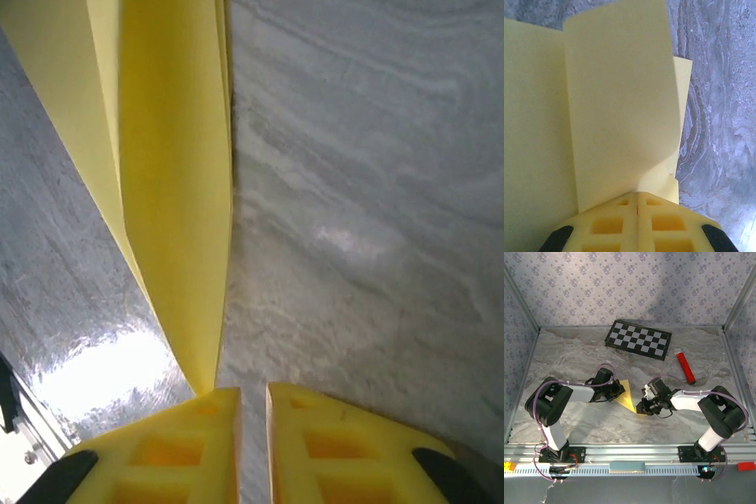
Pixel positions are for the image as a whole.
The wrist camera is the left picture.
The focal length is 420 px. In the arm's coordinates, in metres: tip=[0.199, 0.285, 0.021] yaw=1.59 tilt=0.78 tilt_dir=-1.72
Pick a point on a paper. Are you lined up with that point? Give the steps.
Paper: pixel (174, 147)
Going straight down, the gripper lands at: (276, 389)
Gap right in the image ≈ -0.021 m
Gap up in the image ≈ 0.054 m
Image right, in the arm's axes = (cos(yaw), sin(yaw)) = (cos(1.59), sin(1.59)) = (-0.019, 1.000)
Image up, in the arm's axes = (-sin(yaw), cos(yaw)) = (-1.000, -0.019)
Move = gap right * image right + gap up * image up = -0.021 * (-0.019, 1.000) + 0.054 * (-1.000, -0.019) = (-0.054, -0.022) m
Goal = tip + move = (0.199, 0.285) + (-0.054, -0.022) = (0.145, 0.263) m
Distance to move = sqrt((-0.054)^2 + (-0.022)^2) = 0.058 m
Lined up (within 0.02 m)? 0.058 >= 0.02, so no
